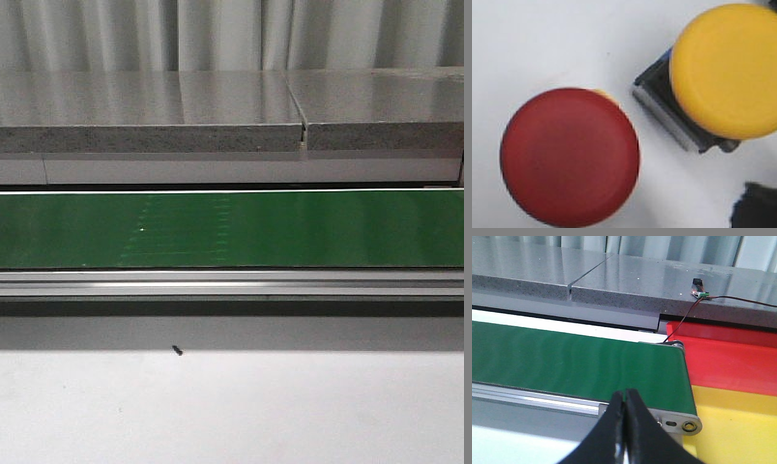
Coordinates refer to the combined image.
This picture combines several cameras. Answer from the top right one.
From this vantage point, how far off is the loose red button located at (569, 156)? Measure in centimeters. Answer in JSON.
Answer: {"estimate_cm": 16.0}
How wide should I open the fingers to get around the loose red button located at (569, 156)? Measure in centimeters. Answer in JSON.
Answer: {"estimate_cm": 3.8}
